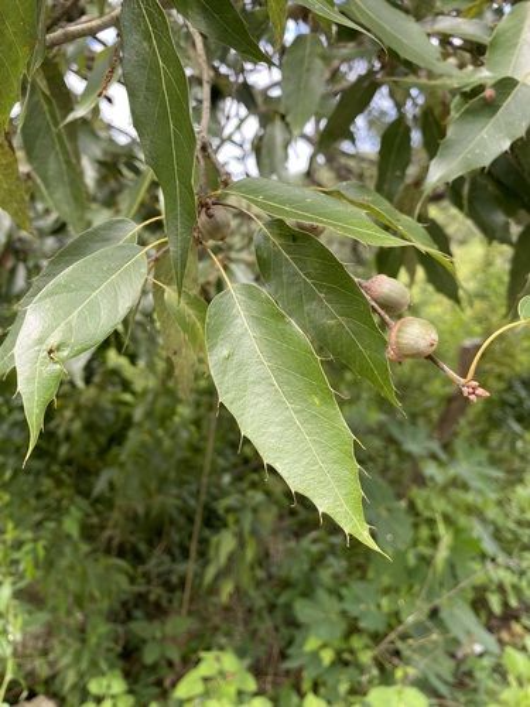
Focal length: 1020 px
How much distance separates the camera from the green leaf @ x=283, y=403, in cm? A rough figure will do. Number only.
30

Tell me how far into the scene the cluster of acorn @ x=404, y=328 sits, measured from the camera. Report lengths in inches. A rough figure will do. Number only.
13

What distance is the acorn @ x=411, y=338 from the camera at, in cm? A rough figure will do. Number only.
32

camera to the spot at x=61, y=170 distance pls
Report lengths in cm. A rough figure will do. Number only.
46

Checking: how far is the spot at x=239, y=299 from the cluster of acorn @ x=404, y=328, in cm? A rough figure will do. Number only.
5

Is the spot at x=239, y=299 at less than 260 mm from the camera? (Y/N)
N.

